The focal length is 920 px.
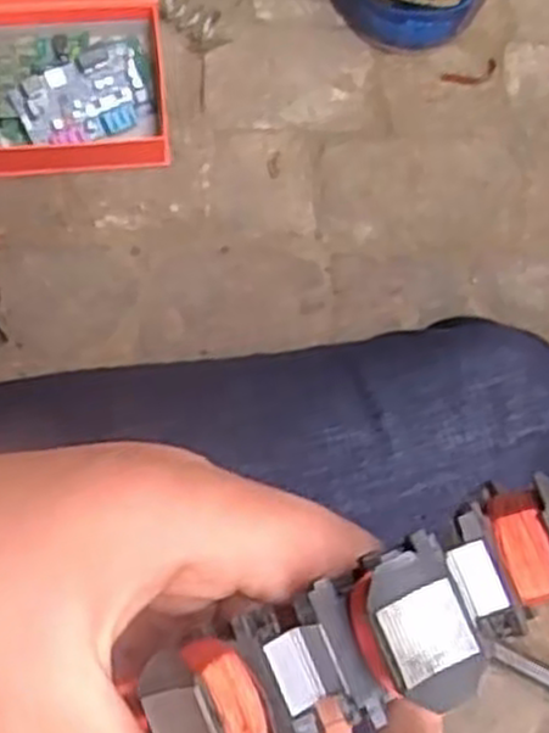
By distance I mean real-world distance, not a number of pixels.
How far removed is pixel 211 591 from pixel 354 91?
2.535ft

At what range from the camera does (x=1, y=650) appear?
0.172 m

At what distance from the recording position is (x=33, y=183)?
0.851 m

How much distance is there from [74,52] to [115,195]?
15.0 centimetres

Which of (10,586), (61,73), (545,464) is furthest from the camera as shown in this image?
(61,73)

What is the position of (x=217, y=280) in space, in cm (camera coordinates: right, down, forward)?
(-5.4, -8.0, 84.3)

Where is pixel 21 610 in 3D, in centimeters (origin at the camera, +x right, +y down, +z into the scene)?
(-4.8, 4.6, 17.3)

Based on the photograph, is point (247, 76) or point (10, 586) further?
point (247, 76)

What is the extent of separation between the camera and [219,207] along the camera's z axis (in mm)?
852

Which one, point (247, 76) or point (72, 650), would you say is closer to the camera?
point (72, 650)

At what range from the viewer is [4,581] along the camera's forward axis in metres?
0.174

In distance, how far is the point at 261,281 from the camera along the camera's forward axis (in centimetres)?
84.3

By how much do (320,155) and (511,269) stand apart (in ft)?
0.679

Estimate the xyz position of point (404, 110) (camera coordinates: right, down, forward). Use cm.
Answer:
(12.5, -24.8, 87.6)

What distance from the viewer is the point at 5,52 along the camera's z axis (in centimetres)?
85.4

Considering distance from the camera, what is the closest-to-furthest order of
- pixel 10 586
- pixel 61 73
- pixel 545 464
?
1. pixel 10 586
2. pixel 545 464
3. pixel 61 73

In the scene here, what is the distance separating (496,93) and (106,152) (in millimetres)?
380

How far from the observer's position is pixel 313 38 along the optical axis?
0.901 metres

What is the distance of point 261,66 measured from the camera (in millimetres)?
892

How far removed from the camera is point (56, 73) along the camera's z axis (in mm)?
840

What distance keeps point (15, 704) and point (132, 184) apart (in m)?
0.727

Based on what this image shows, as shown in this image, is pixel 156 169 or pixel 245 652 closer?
pixel 245 652

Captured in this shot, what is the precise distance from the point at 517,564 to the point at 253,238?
2.214 feet
